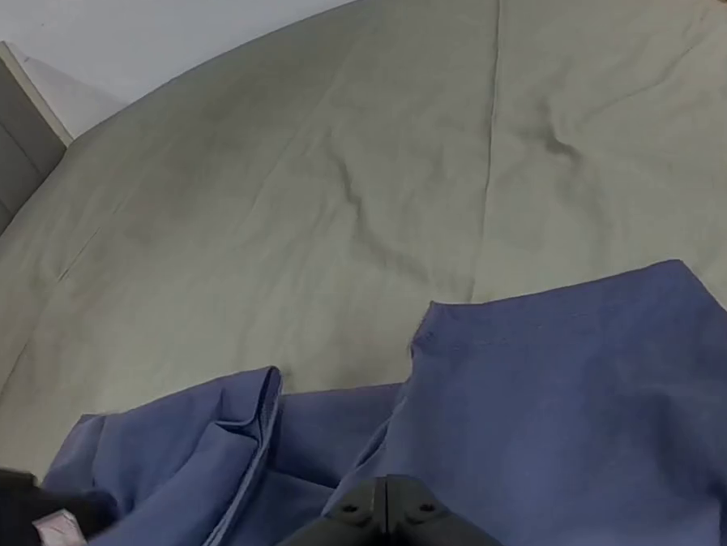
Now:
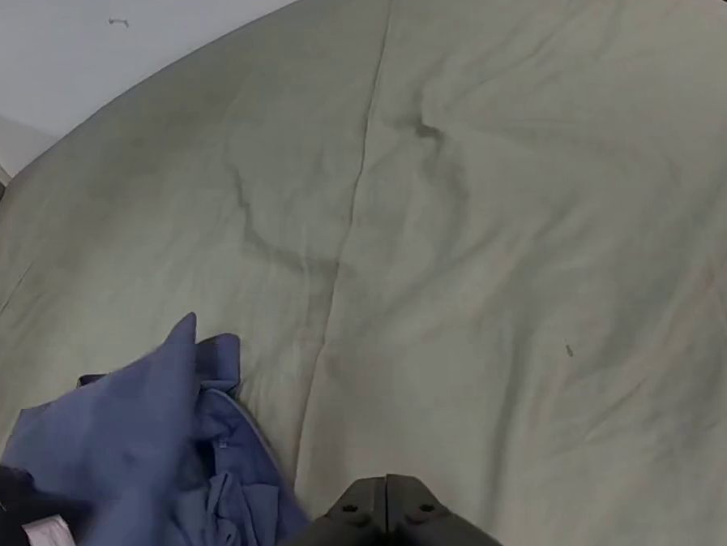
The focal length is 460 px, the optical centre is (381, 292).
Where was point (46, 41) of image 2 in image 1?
[124, 5]
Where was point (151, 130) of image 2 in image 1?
[235, 106]
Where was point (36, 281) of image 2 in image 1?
[102, 252]
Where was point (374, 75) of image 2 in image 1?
[490, 78]
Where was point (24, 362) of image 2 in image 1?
[85, 338]
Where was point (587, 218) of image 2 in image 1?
out of view
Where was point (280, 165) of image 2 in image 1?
[393, 161]
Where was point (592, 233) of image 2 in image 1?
out of view
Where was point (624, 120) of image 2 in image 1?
out of view
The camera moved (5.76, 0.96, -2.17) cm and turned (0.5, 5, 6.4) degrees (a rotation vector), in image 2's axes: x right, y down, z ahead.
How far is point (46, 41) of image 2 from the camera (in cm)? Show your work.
In image 1: (124, 5)
Lens distortion: too large to triangulate
Estimated depth ≈ 83.2 cm
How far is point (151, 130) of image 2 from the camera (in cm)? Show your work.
In image 1: (235, 106)
Lens distortion: too large to triangulate
Estimated depth ≈ 65.0 cm
